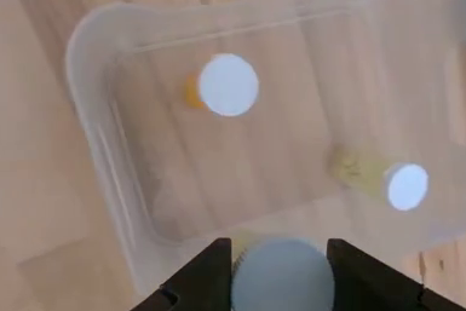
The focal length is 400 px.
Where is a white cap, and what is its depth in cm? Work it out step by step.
Pixel: (229, 85)
Edges: (228, 53), (228, 115)
Span in pixels = 115 − 53 = 62 px
True span ≈ 2.6 cm
Distance from the camera = focal length × true span ÷ span in pixels = 400 × 2.6 ÷ 62 = 16.8 cm
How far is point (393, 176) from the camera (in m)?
0.209
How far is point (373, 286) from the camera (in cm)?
7.7
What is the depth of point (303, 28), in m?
0.243
